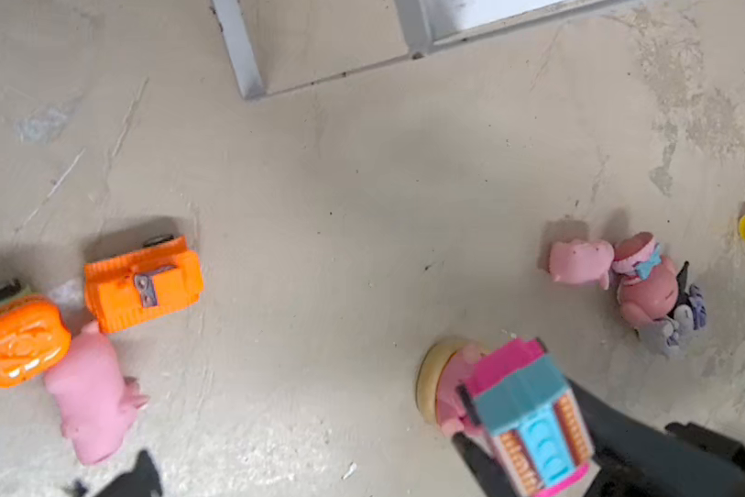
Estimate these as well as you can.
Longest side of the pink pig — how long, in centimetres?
4.1
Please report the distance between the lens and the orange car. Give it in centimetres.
25.2
